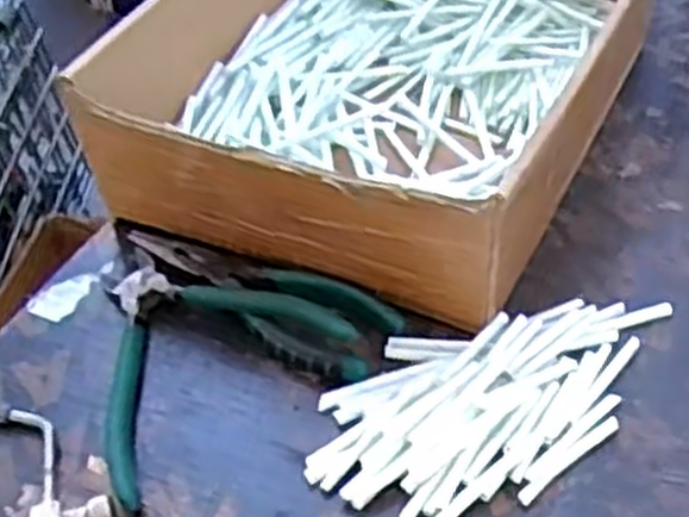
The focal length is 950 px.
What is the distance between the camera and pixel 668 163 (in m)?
0.57

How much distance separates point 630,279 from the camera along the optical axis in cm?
50.2

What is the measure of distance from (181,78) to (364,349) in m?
0.20

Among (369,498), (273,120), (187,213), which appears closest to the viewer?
(369,498)

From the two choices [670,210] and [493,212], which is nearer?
[493,212]

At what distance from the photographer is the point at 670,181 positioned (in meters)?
0.56

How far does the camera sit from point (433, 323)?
480mm

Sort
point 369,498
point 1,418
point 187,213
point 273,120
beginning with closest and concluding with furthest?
1. point 369,498
2. point 1,418
3. point 187,213
4. point 273,120

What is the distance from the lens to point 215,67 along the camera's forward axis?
0.60m

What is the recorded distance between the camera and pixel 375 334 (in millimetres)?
485

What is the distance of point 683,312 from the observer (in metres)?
0.48

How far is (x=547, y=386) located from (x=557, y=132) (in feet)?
0.42

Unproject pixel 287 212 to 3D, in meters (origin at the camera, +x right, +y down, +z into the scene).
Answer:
(-0.027, -0.022, 0.480)

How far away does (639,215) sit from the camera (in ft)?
1.76

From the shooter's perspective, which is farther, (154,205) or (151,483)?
(154,205)

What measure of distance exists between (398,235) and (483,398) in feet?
0.29

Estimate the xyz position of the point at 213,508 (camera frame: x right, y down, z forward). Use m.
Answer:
(-0.057, 0.111, 0.426)

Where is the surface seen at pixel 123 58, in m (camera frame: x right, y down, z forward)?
(-0.113, -0.104, 0.524)

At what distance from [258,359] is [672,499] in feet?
0.69

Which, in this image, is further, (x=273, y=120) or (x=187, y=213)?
(x=273, y=120)

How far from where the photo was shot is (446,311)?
1.548 feet

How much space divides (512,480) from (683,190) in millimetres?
235

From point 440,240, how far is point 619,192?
6.66 inches
